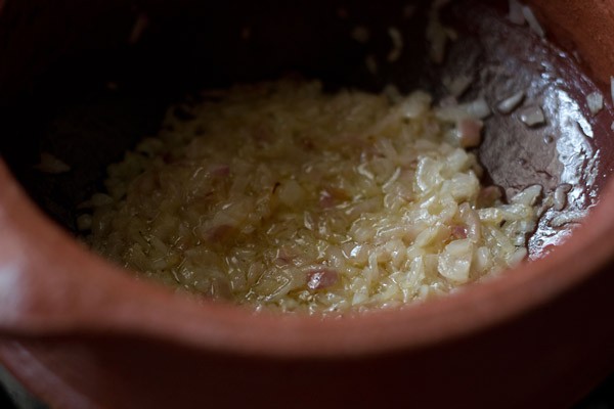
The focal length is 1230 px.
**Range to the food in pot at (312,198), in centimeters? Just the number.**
36.6

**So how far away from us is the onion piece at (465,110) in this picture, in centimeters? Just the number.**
39.1

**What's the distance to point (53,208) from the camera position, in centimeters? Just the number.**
35.7

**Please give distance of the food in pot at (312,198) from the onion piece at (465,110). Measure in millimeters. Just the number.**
61

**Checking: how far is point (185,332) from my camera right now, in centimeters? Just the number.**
26.4

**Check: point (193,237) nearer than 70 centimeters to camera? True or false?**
True.

